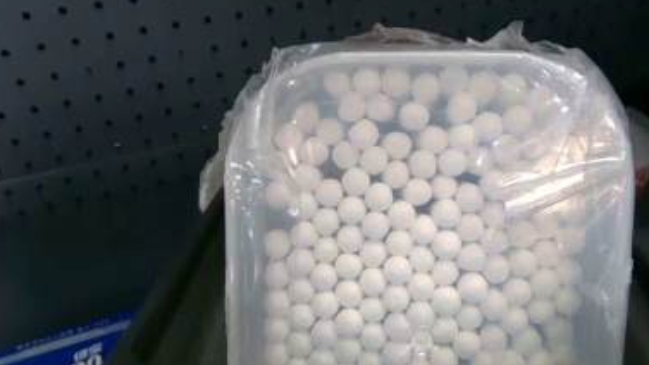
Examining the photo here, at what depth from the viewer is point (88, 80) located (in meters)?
0.47

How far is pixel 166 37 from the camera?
46.0 centimetres

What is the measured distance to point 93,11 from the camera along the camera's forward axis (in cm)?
43.5

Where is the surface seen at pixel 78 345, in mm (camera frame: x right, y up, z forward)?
(-153, -102, 356)

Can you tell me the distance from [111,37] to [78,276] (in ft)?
0.63

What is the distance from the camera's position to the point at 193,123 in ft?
1.69

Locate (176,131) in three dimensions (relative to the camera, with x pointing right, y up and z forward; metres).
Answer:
(-0.131, 0.044, 0.514)

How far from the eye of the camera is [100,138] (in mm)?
500

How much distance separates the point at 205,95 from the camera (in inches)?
19.70

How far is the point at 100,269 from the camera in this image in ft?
1.55

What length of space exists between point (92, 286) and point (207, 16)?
233 mm

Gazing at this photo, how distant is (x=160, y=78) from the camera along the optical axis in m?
0.48

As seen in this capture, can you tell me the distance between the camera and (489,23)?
527mm

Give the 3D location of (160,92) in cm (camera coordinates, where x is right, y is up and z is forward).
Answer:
(-13.6, 7.5, 48.8)

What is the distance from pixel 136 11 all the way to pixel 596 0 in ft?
1.37

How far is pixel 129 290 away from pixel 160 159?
129 mm
